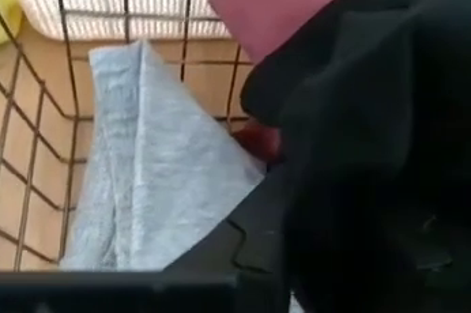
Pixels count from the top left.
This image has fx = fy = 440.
### What's the depth to the grey cloth at (151, 178) in cm?
17.5 cm

### Sideways distance, fingertips to the black cloth at (444, 117) in cm?
2.2 cm right

### On which side, left or right, of the fingers is the grey cloth at (151, 178)?
Left

### Estimate how far from the lens the black cloth at (444, 117) is. (in cm)
8.0 cm

